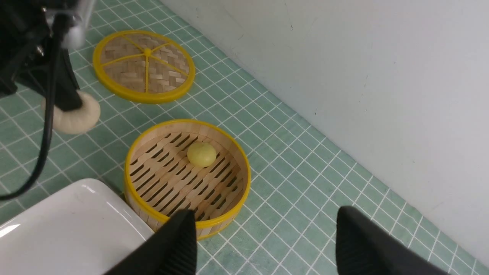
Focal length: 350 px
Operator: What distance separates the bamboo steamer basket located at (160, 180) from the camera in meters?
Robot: around 0.63 m
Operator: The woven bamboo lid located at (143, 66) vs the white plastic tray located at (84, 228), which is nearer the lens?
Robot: the white plastic tray
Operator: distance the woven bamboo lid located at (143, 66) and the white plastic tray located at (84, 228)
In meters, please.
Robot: around 0.39 m
